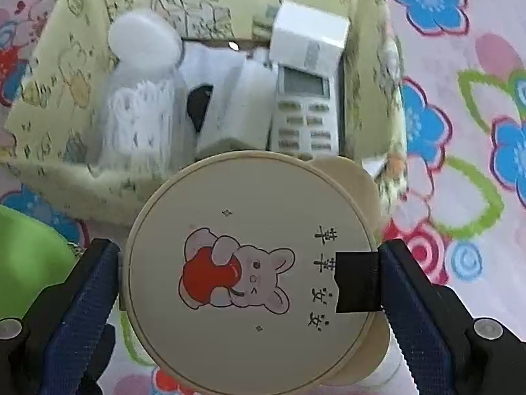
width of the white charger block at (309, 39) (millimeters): 46
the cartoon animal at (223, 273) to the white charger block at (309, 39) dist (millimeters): 176
